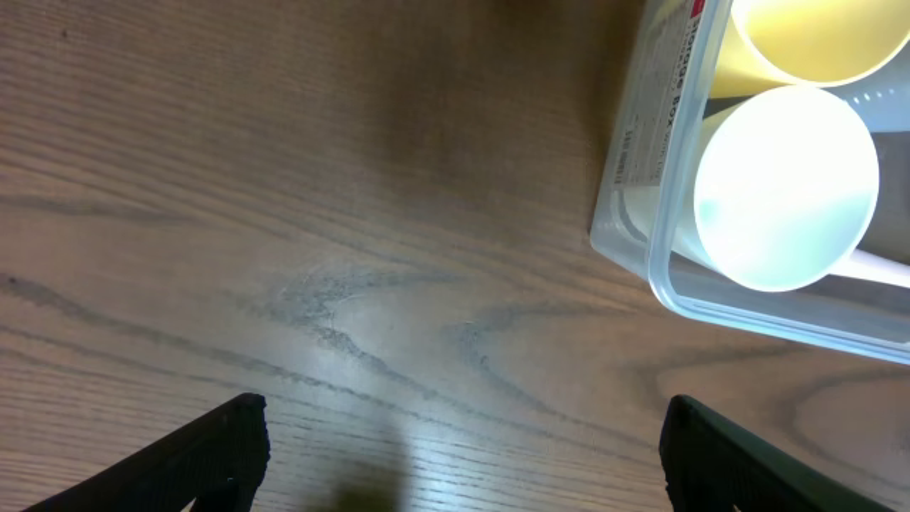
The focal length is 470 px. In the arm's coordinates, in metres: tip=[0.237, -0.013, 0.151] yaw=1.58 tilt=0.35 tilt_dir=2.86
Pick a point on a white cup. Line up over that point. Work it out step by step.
White cup: at (782, 191)
Going straight down, the gripper lands at: (427, 285)
Error right in the image ≈ 0.139 m
Error up in the image ≈ 0.052 m
Image right, in the arm's axes = (cos(yaw), sin(yaw)) = (cos(1.58), sin(1.58)) = (-0.009, 1.000)
Image up, in the arm's axes = (-sin(yaw), cos(yaw)) = (-1.000, -0.009)
Move = error right · image right + error up · image up = 0.139 · (-0.009, 1.000) + 0.052 · (-1.000, -0.009) = (-0.053, 0.139) m
Target = tip + move = (0.237, -0.013) + (-0.053, 0.139) = (0.184, 0.126) m
Length of the move = √((-0.053)² + 0.139²) = 0.149 m
Already lined up (within 0.02 m)? 0.149 ≥ 0.02, so no
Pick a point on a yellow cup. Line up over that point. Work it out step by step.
Yellow cup: at (816, 43)
Going straight down, the gripper lands at: (427, 285)
Error right in the image ≈ 0.162 m
Error up in the image ≈ 0.115 m
Image right, in the arm's axes = (cos(yaw), sin(yaw)) = (cos(1.58), sin(1.58)) = (-0.009, 1.000)
Image up, in the arm's axes = (-sin(yaw), cos(yaw)) = (-1.000, -0.009)
Move = error right · image right + error up · image up = 0.162 · (-0.009, 1.000) + 0.115 · (-1.000, -0.009) = (-0.116, 0.161) m
Target = tip + move = (0.237, -0.013) + (-0.116, 0.161) = (0.121, 0.148) m
Length of the move = √((-0.116)² + 0.161²) = 0.198 m
Already lined up (within 0.02 m)? 0.198 ≥ 0.02, so no
